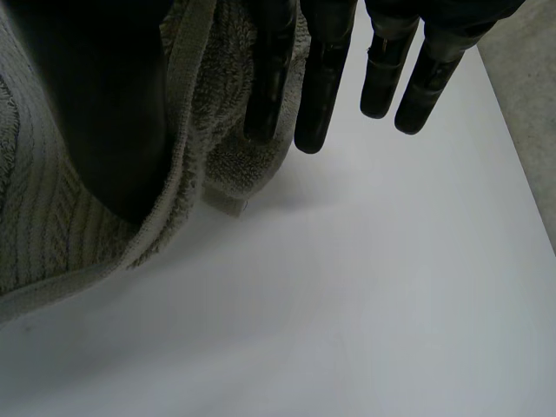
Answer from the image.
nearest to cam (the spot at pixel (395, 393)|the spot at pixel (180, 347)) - the spot at pixel (180, 347)
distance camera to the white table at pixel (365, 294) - 32 centimeters
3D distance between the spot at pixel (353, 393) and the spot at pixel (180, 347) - 16 centimeters
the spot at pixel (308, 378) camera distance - 28 centimeters
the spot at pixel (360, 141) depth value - 36 centimeters
